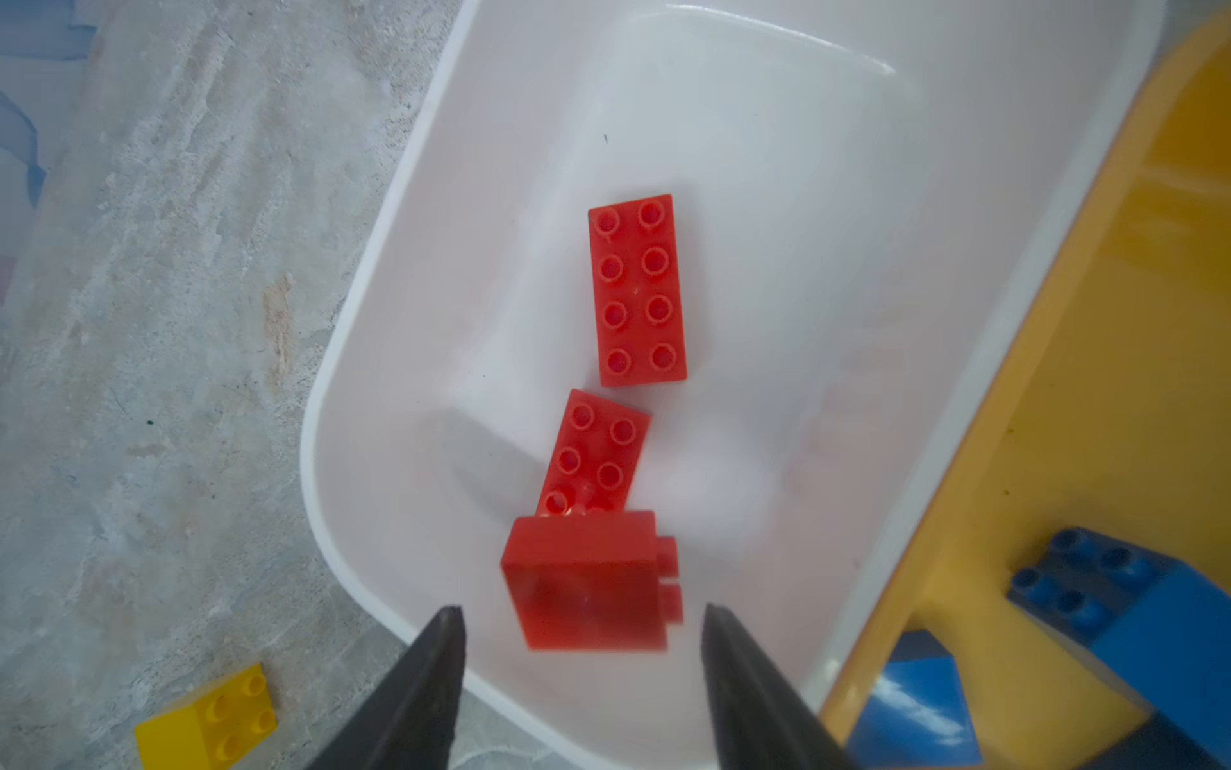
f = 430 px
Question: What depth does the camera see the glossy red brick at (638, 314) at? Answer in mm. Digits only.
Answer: 158

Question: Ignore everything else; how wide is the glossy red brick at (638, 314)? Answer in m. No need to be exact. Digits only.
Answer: 0.03

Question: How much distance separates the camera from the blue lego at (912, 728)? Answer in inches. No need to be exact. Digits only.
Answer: 5

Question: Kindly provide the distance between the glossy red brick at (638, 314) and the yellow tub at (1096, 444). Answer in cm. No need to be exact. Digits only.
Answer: 16

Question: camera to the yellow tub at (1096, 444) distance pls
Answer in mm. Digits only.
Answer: 142

